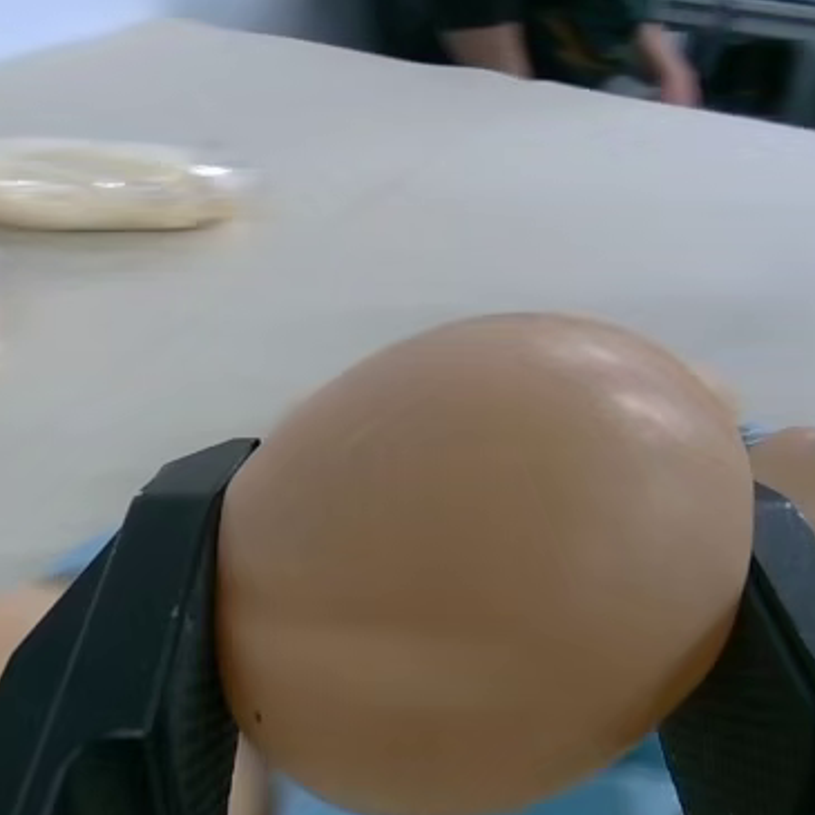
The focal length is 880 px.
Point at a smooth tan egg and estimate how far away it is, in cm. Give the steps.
Location: (487, 543)
Edge pixels: (219, 568), (746, 568)
Span in pixels = 746 − 219 = 527 px
Actual span ≈ 4.3 cm
Depth = focal length × actual span / span in pixels = 880 × 4.3 / 527 = 7.2 cm
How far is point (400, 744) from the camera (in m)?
0.07
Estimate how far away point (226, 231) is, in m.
0.47
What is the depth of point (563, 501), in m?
0.07
